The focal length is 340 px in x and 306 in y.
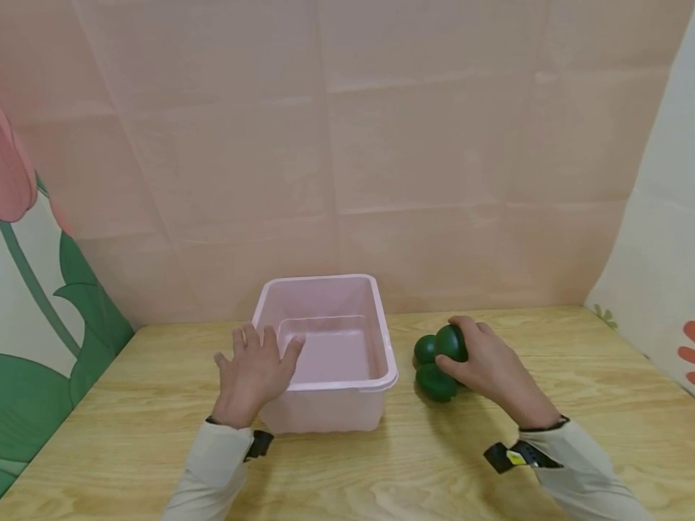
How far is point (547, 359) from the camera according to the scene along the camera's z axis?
65.4cm

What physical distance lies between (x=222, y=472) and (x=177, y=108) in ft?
1.773

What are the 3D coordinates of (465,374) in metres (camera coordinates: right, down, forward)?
(0.139, 0.151, 0.419)

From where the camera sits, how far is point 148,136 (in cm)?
52.3

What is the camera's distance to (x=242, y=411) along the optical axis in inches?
14.30

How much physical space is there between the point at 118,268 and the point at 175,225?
178 mm

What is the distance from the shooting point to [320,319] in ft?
2.307

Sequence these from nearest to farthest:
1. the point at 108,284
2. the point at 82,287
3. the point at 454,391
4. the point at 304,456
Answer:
the point at 304,456
the point at 454,391
the point at 82,287
the point at 108,284

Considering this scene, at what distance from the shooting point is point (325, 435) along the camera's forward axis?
51.0 cm

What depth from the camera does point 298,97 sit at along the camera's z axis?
20.64 inches

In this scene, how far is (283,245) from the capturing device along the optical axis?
2.198 ft

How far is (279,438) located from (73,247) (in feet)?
1.730

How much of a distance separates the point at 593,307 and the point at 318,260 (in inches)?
23.61

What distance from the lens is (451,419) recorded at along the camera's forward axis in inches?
20.88

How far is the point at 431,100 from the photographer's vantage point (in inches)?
21.45

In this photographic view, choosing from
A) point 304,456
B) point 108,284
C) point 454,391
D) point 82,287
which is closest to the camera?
point 304,456

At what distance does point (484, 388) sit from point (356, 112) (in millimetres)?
464

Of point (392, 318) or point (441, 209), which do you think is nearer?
point (441, 209)

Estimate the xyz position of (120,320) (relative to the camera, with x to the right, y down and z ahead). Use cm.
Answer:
(-49.7, 14.7, 71.7)

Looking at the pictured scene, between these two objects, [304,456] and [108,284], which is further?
[108,284]

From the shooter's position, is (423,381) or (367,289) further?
(367,289)

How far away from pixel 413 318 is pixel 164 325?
22.54 inches

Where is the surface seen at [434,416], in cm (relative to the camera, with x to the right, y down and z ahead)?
(13.2, 26.6, 53.6)
